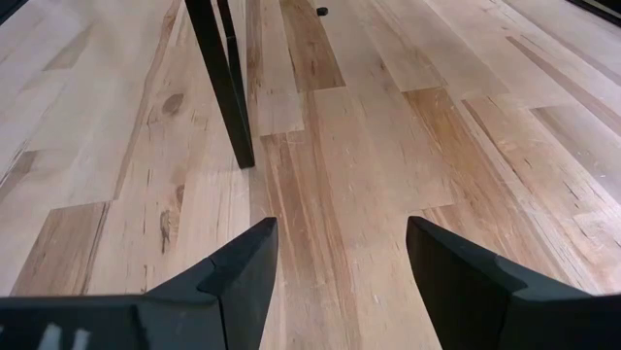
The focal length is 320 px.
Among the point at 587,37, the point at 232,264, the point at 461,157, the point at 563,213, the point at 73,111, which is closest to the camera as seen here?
the point at 232,264

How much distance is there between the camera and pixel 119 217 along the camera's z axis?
0.630 feet

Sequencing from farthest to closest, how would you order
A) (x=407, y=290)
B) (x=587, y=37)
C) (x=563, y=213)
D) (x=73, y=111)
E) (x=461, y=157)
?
(x=587, y=37), (x=73, y=111), (x=461, y=157), (x=563, y=213), (x=407, y=290)

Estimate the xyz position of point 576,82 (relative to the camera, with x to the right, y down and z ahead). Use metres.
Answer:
(0.218, -0.078, 0.262)

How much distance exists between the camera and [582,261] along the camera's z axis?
0.527 ft

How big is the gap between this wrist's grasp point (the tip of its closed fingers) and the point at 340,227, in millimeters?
73

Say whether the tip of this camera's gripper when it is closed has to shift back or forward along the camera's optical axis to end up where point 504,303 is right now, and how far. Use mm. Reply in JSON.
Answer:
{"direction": "back", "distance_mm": 49}

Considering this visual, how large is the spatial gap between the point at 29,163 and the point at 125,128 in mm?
68

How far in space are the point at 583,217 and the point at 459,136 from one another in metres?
0.086

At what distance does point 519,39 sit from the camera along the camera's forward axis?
313mm

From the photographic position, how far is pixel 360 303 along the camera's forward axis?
152mm

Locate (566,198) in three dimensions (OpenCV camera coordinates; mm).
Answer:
(149, 14, 186)

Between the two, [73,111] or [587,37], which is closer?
[73,111]

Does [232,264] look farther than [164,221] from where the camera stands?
No

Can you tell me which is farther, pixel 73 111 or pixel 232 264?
pixel 73 111

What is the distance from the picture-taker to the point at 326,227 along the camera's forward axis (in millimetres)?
182

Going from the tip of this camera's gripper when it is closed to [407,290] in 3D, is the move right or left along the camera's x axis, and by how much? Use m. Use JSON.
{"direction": "right", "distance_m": 0.034}

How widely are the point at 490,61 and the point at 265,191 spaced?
0.240m

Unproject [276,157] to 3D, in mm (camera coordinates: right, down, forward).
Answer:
(-28, -13, 220)

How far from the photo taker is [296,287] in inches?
6.28

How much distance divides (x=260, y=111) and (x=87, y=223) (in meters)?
0.139

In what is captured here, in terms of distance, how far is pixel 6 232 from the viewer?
0.188m

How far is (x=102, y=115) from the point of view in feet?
0.854

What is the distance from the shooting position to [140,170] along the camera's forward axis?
8.55 inches

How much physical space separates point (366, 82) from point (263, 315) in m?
0.230

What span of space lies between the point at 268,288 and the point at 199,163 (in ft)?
0.496

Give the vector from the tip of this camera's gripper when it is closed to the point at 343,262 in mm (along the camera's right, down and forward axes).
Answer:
(3, 28, 57)
